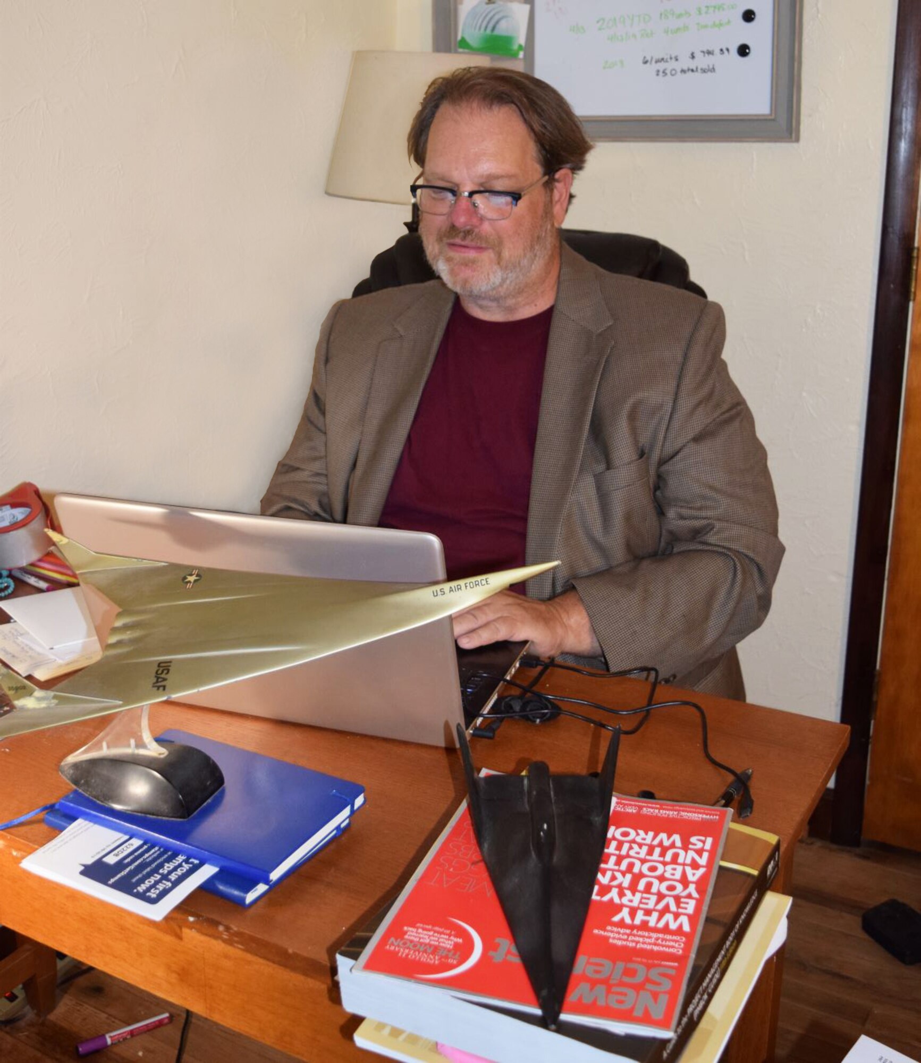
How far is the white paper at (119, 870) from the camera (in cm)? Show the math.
Edge pixels: (21, 863), (216, 871)
Real size across the line of sight ~ 16.0 cm
Size in the image = sqrt((216 - 21)**2 + (871 - 863)**2) = 195 px
Focal length ~ 1090 px
Depth = focal length * real size / size in the image = 1090 * 16.0 / 195 = 89.4 cm
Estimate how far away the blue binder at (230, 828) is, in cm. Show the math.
Edge pixels: (57, 808), (363, 796)
Real size across the line of sight ~ 26.3 cm
Size in the image = sqrt((363 - 57)**2 + (808 - 796)**2) = 306 px
Depth = focal length * real size / size in the image = 1090 * 26.3 / 306 = 93.7 cm
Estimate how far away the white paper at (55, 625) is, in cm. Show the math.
Edge pixels: (0, 608), (81, 593)
Real size across the line of sight ~ 10.1 cm
Size in the image = sqrt((81 - 0)**2 + (608 - 593)**2) = 82 px
Depth = focal length * real size / size in the image = 1090 * 10.1 / 82 = 134.3 cm
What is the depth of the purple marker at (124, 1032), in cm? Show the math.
Edge pixels: (76, 1051), (172, 1016)
Real size across the line of sight ~ 16.2 cm
Size in the image = sqrt((172 - 76)**2 + (1051 - 1016)**2) = 102 px
Depth = focal length * real size / size in the image = 1090 * 16.2 / 102 = 173.1 cm
